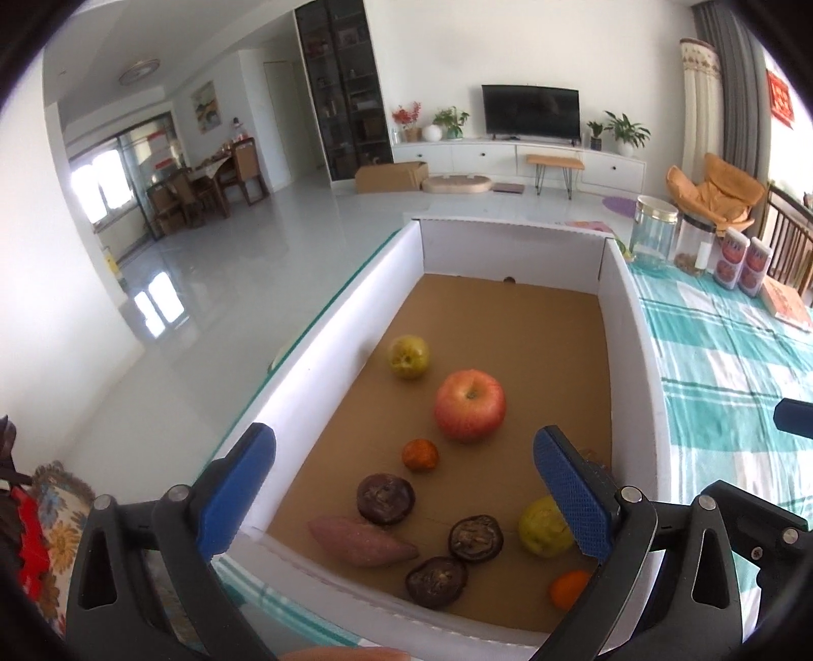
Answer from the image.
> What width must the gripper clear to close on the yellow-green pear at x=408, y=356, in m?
0.043 m.
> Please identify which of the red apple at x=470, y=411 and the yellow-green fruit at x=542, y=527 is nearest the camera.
The yellow-green fruit.
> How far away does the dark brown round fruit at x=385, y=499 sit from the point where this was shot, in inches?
8.9 in.
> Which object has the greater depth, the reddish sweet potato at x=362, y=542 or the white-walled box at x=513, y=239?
The white-walled box.
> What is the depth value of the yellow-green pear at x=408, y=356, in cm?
32.6 cm.
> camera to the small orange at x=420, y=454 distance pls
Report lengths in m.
0.257 m.
